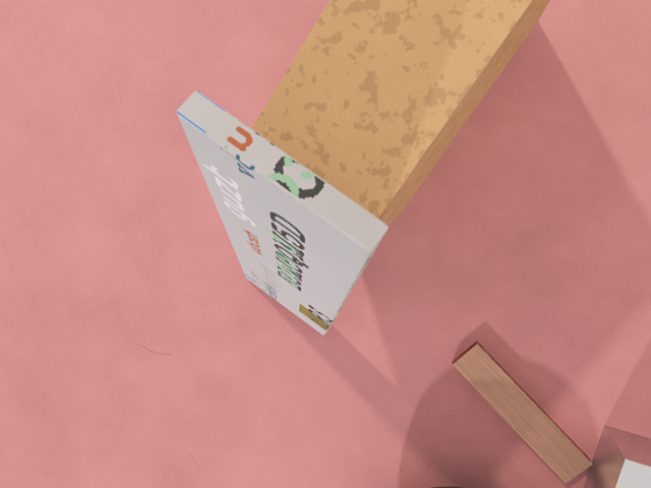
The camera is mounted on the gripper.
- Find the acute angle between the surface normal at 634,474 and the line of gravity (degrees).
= 0
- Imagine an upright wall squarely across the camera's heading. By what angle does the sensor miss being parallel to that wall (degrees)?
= 75
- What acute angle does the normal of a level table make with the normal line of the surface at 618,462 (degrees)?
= 89
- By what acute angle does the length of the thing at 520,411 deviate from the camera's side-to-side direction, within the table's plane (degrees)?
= 45
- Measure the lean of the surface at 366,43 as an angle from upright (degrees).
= 90
